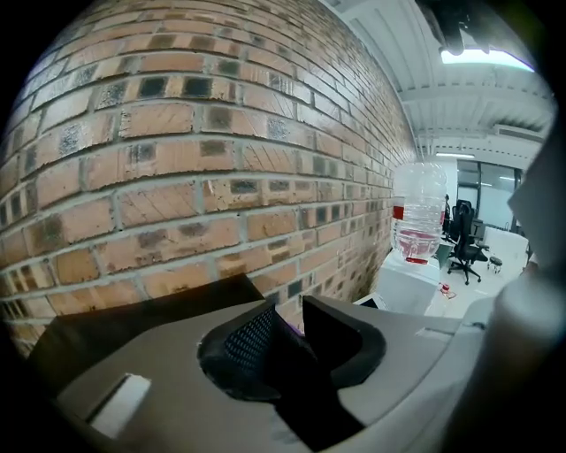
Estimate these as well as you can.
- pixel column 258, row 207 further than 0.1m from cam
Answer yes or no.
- yes
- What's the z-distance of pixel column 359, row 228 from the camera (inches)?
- About 20in.
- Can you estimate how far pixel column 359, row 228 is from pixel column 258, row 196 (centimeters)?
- They're about 44cm apart.
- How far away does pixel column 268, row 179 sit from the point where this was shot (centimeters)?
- That's 23cm.
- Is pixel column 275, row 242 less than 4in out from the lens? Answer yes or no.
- no
